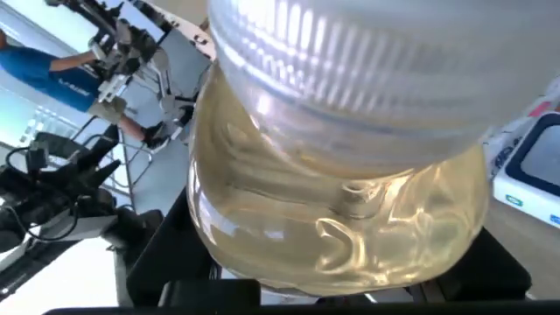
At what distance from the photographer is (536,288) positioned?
310 mm

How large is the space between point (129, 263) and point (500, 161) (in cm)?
68.4

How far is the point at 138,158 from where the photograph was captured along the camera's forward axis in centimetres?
270.2

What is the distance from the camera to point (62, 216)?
1.849 feet

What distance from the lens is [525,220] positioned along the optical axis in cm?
34.1

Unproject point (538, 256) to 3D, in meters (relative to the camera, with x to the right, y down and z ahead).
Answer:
(0.301, 0.115, 0.322)

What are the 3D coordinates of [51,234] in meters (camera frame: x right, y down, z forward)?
(-0.454, 0.154, 0.560)

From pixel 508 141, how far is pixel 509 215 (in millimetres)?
94

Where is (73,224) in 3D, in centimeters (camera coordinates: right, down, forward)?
(-40.9, 13.5, 56.2)

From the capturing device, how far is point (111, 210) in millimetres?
619

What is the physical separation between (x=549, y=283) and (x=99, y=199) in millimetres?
745

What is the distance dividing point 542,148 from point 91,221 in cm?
75.5

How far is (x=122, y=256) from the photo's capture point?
2.027 ft

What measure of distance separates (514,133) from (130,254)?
71.3cm

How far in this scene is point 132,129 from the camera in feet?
8.25

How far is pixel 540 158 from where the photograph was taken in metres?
0.32

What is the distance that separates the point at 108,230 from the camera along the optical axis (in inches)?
23.92
